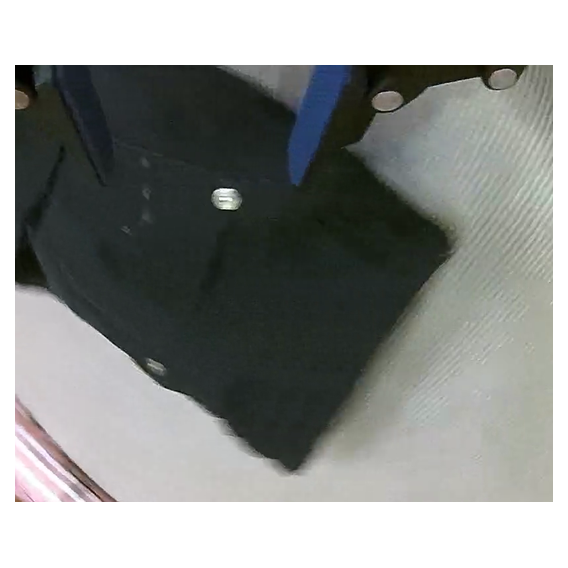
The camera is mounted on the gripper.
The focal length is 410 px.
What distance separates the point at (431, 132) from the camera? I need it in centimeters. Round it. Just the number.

17

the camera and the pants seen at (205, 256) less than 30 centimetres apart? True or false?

True.

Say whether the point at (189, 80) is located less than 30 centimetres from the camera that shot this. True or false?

True.

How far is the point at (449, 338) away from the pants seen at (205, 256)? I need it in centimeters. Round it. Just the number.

14

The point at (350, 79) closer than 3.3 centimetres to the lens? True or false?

False.

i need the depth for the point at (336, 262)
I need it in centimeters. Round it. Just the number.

19

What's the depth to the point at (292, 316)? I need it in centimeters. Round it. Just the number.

20

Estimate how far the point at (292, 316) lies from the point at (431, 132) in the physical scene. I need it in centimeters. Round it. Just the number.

11

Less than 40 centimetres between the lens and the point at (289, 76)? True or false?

True.

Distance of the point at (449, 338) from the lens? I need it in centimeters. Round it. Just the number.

21

